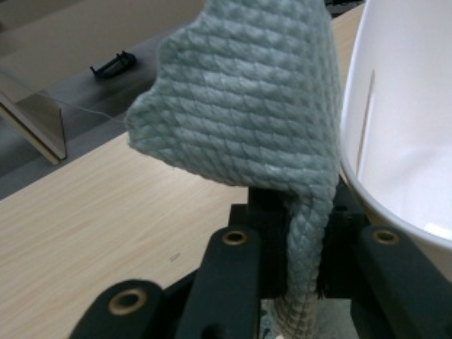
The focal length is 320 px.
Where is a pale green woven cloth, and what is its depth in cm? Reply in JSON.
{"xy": [234, 117], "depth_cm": 7.2}
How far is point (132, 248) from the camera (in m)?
0.267
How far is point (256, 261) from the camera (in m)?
0.063
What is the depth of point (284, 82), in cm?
6.9
